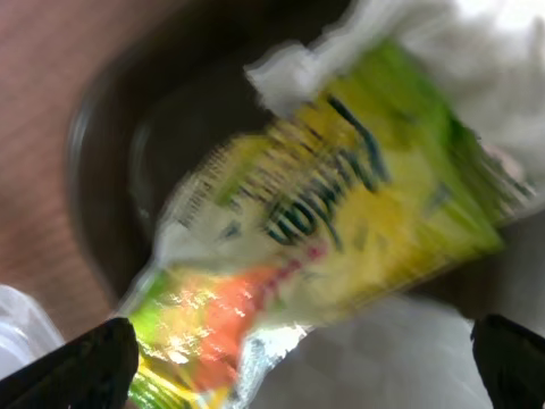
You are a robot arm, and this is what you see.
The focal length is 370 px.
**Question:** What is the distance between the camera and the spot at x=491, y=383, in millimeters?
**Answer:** 84 millimeters

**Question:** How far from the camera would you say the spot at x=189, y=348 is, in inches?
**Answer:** 4.6 inches

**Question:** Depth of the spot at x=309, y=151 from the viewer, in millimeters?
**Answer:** 85 millimeters

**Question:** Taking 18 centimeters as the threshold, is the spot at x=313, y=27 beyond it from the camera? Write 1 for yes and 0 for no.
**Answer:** 0

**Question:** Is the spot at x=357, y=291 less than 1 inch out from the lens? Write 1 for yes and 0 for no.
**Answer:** 0

